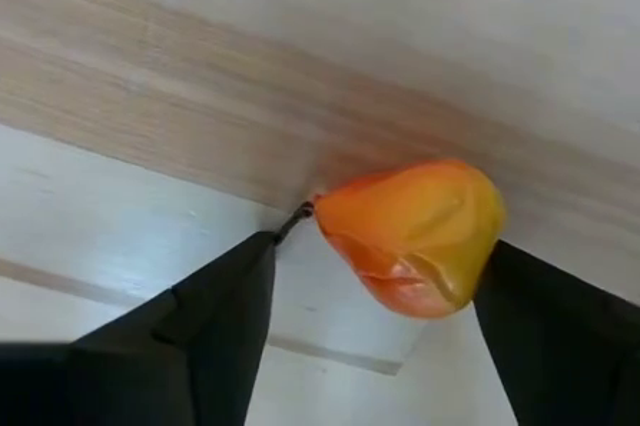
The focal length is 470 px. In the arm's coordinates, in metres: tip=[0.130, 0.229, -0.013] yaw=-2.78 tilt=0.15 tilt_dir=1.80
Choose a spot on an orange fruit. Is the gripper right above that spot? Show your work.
Orange fruit: at (414, 238)
Spot straight below the gripper: (374, 248)
Error right in the image ≈ 0.005 m
Error up in the image ≈ 0.016 m
Image right, in the arm's axes = (cos(yaw), sin(yaw)) = (cos(-2.78), sin(-2.78)) = (-0.935, -0.354)
Image up, in the arm's axes = (-sin(yaw), cos(yaw)) = (0.354, -0.935)
Move = error right × image right + error up × image up = 0.005 × (-0.935, -0.354) + 0.016 × (0.354, -0.935) = (0.001, -0.017) m
New position = tip + move = (0.130, 0.229) + (0.001, -0.017) = (0.131, 0.212) m
Length of the move = √(0.001² + (-0.017)²) = 0.017 m
Lined up (within 0.02 m)? 0.017 < 0.02, so yes
